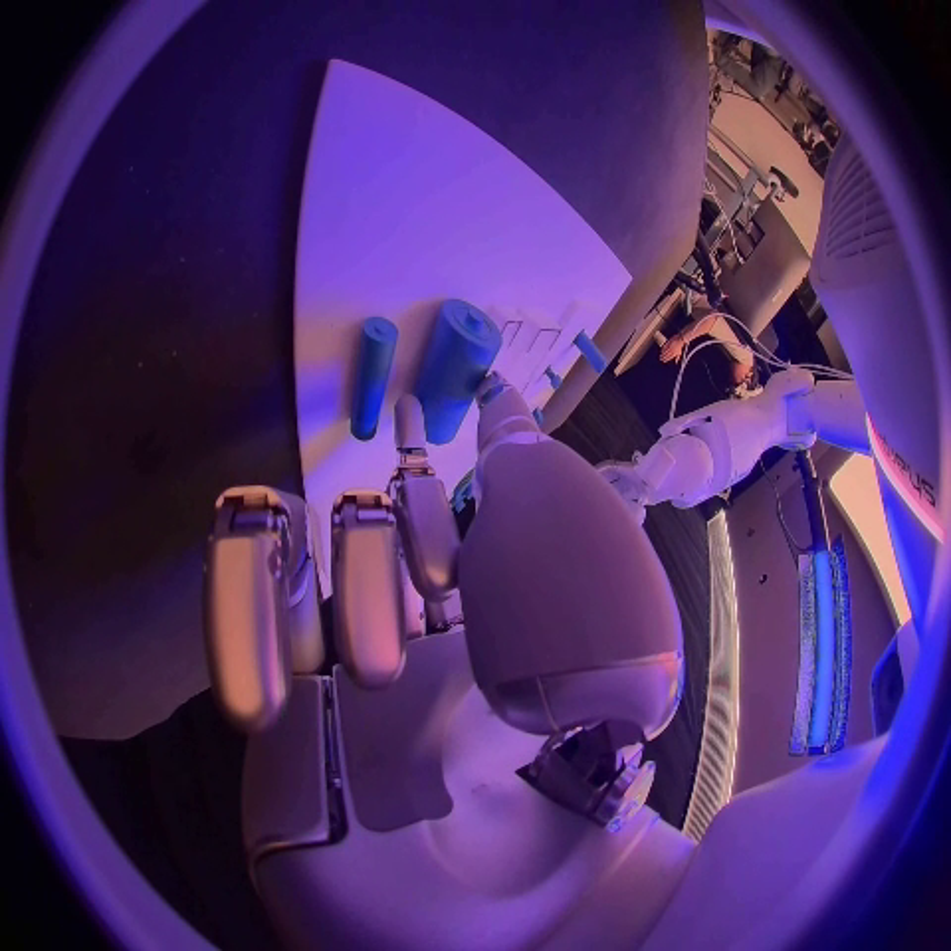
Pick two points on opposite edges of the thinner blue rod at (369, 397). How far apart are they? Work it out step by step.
True size ≈ 4.9 cm
Edges: (363, 441), (381, 317)
Size in the image = sqrt((381 - 363)^2 + (441 - 317)^2) = 125 px
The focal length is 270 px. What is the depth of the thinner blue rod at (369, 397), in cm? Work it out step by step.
Distance = focal length * true size / size in the image = 270 * 4.9 / 125 = 10.6 cm
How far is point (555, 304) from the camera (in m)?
0.192
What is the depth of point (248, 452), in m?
0.095
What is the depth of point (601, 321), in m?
0.310
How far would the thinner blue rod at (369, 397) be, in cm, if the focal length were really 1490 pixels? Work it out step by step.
Distance = focal length * true size / size in the image = 1490 * 4.9 / 125 = 58.4 cm
